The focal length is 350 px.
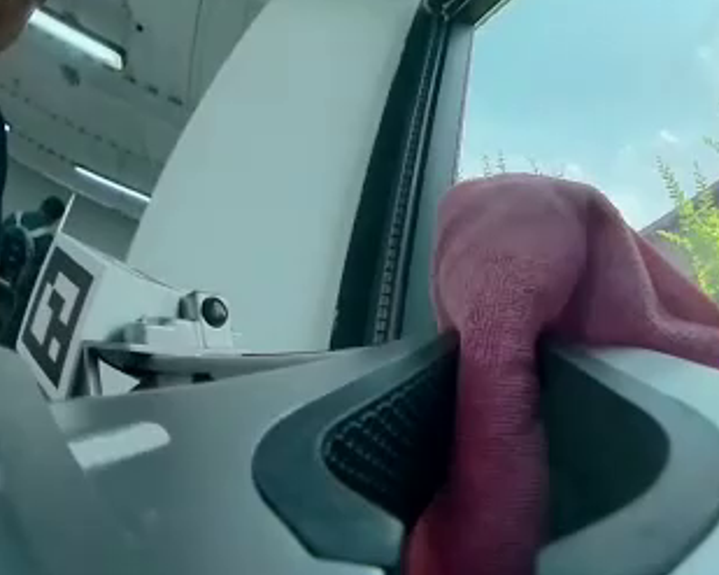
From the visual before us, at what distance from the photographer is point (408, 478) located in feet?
0.32

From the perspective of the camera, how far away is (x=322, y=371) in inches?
3.54

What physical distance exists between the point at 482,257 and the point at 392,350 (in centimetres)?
3.7

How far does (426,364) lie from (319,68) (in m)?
0.52

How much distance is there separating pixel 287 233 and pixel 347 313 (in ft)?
0.39

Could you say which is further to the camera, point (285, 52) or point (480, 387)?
point (285, 52)

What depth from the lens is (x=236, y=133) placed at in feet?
1.41

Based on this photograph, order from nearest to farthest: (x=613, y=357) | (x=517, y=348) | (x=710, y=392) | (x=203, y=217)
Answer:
(x=710, y=392)
(x=613, y=357)
(x=517, y=348)
(x=203, y=217)

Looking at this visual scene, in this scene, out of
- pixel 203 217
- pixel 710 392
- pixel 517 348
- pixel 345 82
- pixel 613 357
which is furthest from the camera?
pixel 345 82

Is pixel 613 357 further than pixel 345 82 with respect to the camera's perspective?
No

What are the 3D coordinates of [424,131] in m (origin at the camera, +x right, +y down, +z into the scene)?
(0.087, -0.230, 0.493)

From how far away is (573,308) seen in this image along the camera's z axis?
3.72 inches

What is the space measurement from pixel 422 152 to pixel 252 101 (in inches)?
9.57

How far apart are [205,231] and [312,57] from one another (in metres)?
0.29

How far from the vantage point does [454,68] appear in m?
0.53

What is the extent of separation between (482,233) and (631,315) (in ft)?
0.17

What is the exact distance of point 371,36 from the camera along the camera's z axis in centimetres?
52.3

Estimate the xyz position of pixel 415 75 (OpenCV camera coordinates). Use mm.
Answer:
(72, -345, 518)

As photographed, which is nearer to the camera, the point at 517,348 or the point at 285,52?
the point at 517,348

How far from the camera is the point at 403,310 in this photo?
17.71 inches

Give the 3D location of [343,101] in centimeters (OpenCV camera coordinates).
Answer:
(-4.0, -26.8, 49.5)

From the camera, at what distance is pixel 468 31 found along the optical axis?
21.91 inches

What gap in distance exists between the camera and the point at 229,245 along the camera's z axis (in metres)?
0.42
